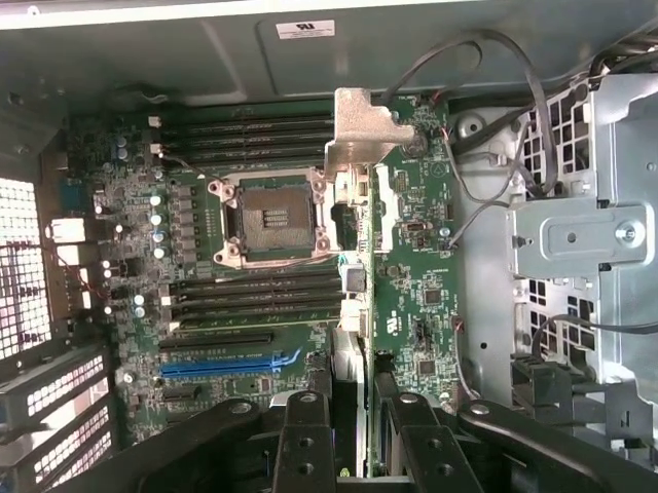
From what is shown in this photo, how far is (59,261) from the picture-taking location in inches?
11.56

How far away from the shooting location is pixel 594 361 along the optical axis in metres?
0.261

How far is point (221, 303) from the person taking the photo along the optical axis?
32.2 centimetres

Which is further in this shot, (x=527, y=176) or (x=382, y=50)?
(x=527, y=176)

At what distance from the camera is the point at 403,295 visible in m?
0.329

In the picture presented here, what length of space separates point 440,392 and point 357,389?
23.0 cm

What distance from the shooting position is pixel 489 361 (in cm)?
34.8

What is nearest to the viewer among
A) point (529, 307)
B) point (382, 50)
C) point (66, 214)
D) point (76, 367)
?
point (382, 50)

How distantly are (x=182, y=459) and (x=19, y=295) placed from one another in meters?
0.249

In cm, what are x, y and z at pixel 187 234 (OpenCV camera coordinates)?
(-11.0, -1.3, 31.9)

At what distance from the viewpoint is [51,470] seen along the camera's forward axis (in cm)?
24.9

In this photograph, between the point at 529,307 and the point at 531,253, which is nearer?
the point at 531,253

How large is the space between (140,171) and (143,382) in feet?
0.562

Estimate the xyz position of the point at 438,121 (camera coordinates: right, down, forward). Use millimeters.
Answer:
(88, -104, 322)

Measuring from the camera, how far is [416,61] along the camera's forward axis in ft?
0.772

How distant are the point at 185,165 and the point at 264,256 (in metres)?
0.094

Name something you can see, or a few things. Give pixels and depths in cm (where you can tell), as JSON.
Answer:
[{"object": "motherboard", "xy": [422, 257], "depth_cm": 32.7}, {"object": "gpu", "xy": [353, 298]}, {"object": "open CPU socket", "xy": [273, 217], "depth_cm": 32.1}]

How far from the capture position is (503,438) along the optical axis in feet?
0.299
